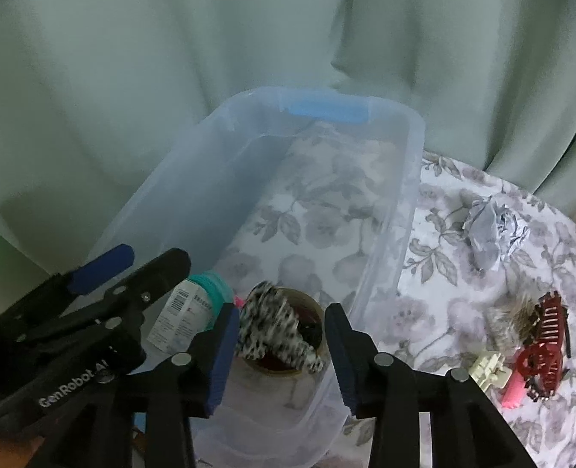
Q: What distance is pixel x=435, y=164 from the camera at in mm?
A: Approx. 378 millimeters.
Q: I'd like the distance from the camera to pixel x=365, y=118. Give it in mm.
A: Approx. 236 millimeters.
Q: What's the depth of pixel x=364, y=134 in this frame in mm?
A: Approx. 251 millimeters.
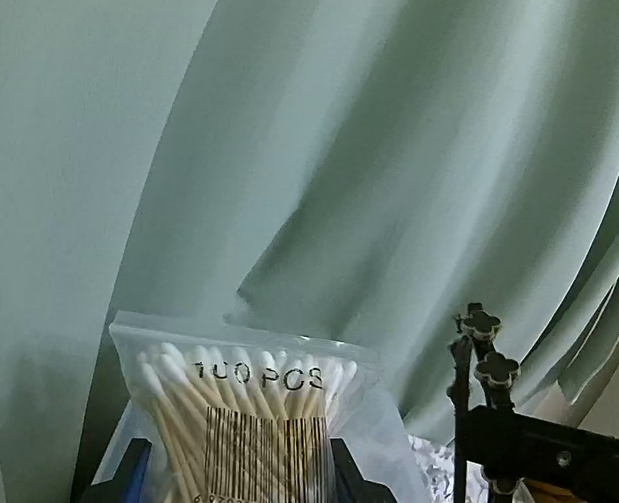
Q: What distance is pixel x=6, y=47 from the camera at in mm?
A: Approx. 121 millimeters.
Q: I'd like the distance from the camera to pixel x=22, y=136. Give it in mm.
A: Approx. 151 millimeters.
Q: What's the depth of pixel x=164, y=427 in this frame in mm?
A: Approx. 94 millimeters.
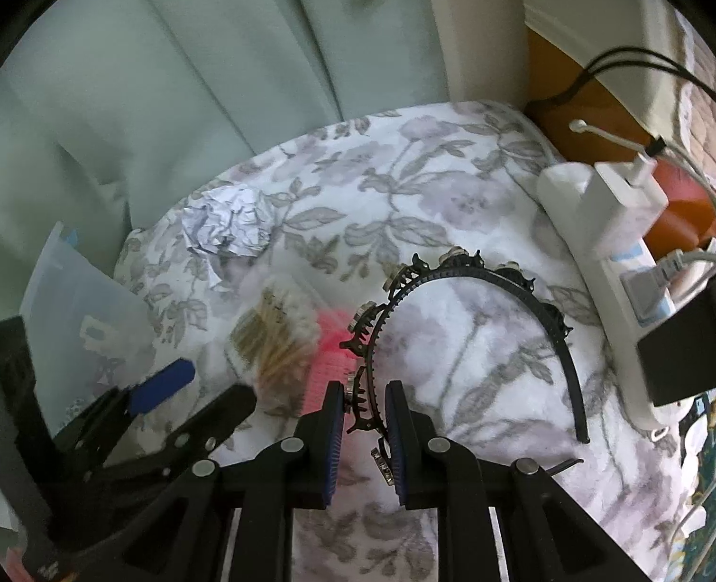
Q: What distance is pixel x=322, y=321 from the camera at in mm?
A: Approx. 155 millimeters.
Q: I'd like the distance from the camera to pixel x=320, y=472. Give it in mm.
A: Approx. 65 millimeters.
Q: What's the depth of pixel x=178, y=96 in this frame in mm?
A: Approx. 231 millimeters.
